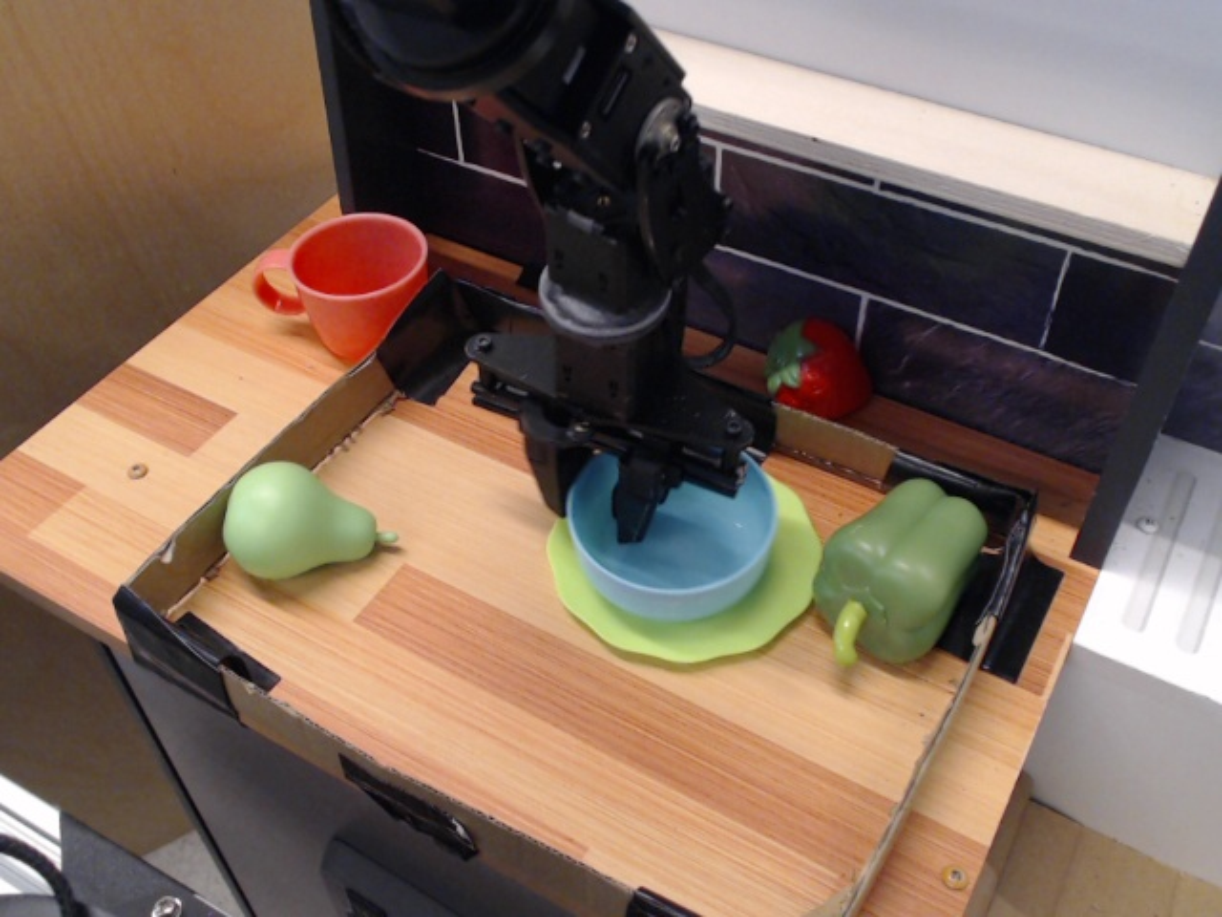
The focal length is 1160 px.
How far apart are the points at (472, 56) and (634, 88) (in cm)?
6.3
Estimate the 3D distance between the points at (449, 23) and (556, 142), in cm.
5.2
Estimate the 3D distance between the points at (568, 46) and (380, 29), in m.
0.049
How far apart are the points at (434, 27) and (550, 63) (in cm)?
4.5
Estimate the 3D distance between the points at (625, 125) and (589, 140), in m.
0.014
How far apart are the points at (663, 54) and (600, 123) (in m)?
0.027
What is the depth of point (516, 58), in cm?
22.8
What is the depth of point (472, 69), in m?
0.226
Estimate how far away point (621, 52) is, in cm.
26.8
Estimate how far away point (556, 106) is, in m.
0.268
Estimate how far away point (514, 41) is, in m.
0.224
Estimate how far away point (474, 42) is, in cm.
22.3
